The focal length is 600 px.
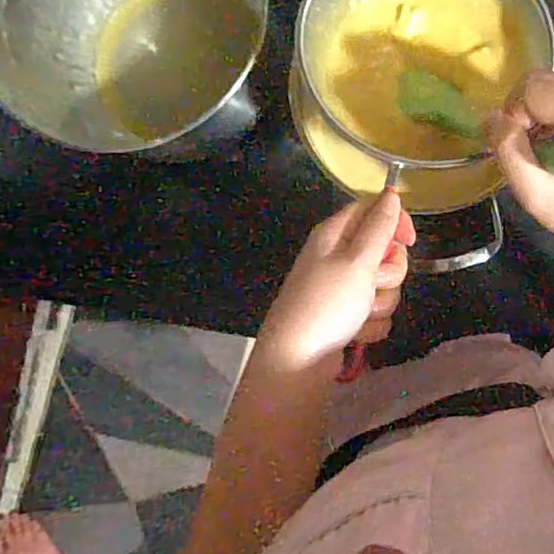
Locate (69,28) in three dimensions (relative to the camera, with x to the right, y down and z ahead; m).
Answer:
(-0.179, -0.232, 0.588)

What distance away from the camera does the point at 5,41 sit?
21.15 inches

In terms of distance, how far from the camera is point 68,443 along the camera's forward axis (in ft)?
5.157

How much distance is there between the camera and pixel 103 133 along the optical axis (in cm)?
63.8

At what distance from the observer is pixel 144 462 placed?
5.044ft

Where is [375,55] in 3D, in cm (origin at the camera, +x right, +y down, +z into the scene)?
(7.6, -16.7, 42.6)

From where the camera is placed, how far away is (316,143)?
497 mm

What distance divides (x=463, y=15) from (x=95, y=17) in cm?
35.7

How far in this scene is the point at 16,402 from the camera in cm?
152.7

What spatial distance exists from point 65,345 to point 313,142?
1.157 metres

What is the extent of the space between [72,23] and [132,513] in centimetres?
123.8

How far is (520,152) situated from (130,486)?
1.427m

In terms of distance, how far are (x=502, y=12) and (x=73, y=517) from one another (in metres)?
1.486

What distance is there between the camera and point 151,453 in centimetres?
153.5

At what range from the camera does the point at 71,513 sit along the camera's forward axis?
1.564 meters

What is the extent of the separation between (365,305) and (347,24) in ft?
0.717

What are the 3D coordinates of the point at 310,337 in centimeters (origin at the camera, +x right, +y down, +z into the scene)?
(2.3, 3.1, 33.6)

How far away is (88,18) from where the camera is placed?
0.594 m
